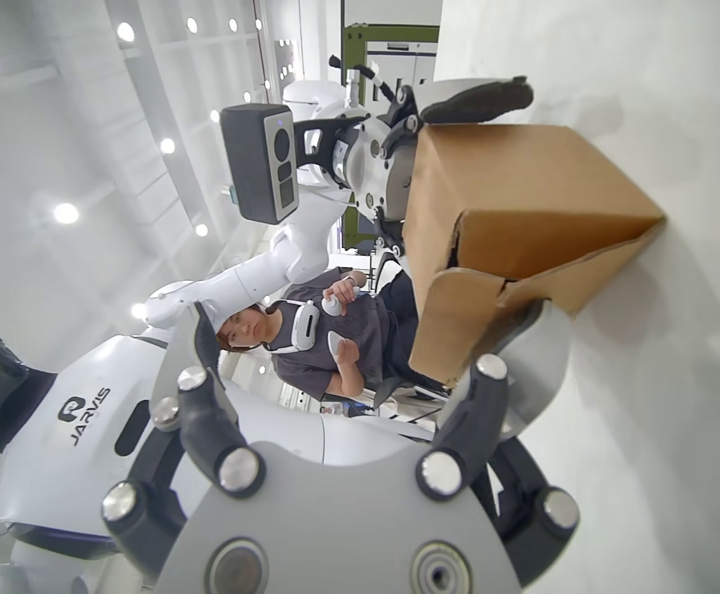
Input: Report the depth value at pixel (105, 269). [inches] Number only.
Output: 149.2
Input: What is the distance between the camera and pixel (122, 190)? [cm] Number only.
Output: 389.9
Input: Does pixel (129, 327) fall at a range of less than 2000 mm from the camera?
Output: nope
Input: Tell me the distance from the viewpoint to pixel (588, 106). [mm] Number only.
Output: 120
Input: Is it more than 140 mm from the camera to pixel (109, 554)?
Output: yep
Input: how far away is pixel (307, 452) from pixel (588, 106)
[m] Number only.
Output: 0.484
